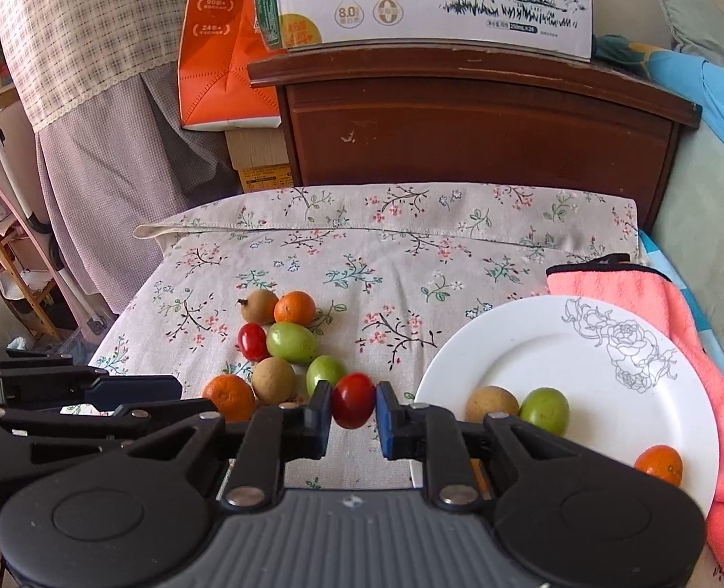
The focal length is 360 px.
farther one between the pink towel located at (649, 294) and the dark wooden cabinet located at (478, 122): The dark wooden cabinet
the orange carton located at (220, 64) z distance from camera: 0.41 meters
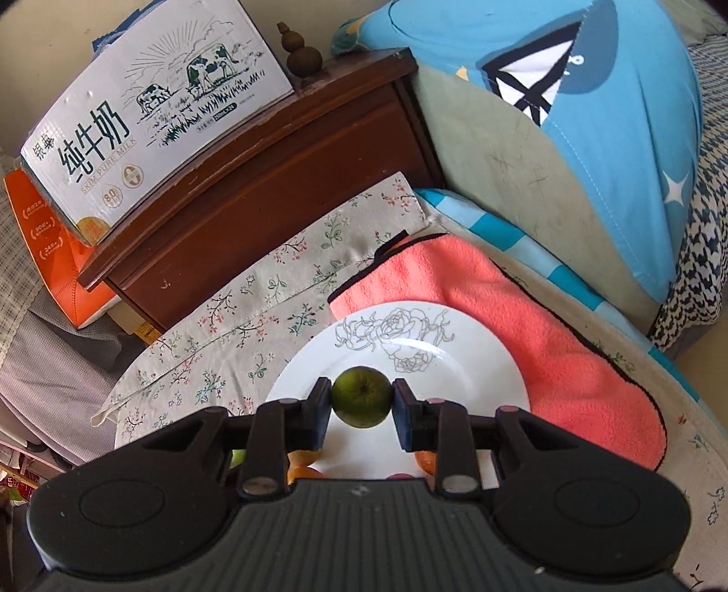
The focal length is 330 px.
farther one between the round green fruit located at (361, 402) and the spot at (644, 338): The spot at (644, 338)
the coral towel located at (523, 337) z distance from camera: 0.21 meters
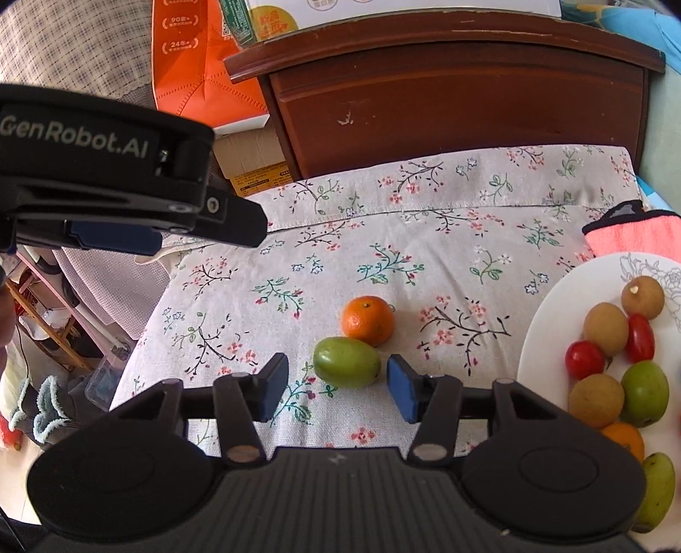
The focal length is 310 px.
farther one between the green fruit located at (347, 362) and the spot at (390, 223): The spot at (390, 223)
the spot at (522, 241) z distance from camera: 0.22 meters
